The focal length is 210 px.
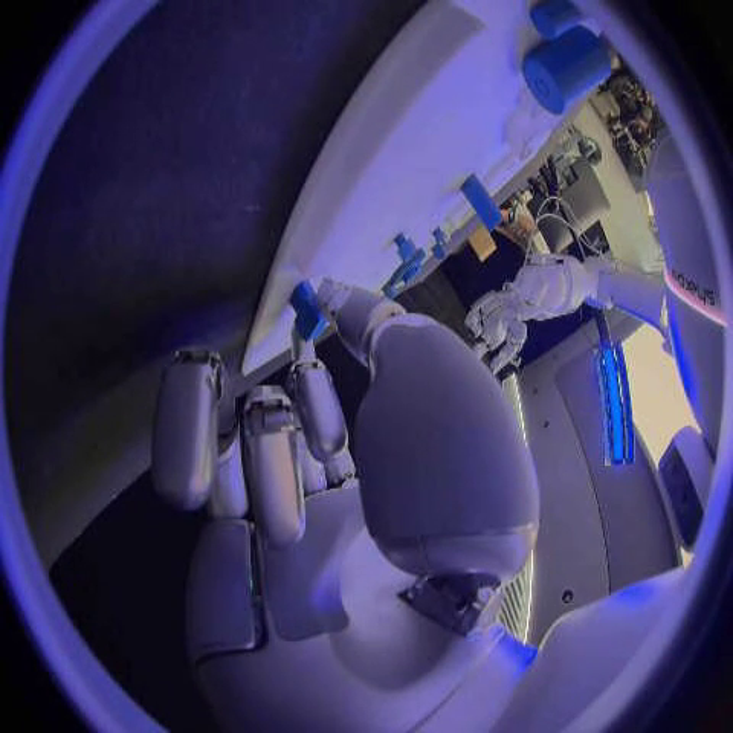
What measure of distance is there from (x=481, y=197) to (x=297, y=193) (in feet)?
0.442

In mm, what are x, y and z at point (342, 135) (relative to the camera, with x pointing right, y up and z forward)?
(-6, 65, 55)

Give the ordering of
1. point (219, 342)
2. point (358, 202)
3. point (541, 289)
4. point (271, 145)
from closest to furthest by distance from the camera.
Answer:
point (271, 145), point (358, 202), point (219, 342), point (541, 289)

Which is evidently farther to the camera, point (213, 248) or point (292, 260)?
point (292, 260)

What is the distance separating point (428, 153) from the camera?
68mm

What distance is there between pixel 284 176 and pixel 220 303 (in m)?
0.058

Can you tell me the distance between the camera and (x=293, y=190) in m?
0.070

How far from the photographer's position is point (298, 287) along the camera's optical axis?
0.116 meters

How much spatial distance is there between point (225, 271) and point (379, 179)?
0.072m

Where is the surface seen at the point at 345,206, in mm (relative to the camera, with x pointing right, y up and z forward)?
(-6, 49, 70)

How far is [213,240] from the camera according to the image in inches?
2.34

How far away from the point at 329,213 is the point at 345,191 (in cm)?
1.0

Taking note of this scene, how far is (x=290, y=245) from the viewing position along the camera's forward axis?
86mm

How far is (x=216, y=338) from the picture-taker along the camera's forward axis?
105 millimetres

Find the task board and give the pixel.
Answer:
(400, 153)

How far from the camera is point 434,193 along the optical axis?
11.1 cm

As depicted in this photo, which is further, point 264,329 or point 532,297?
point 532,297

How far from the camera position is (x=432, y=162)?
7.7cm
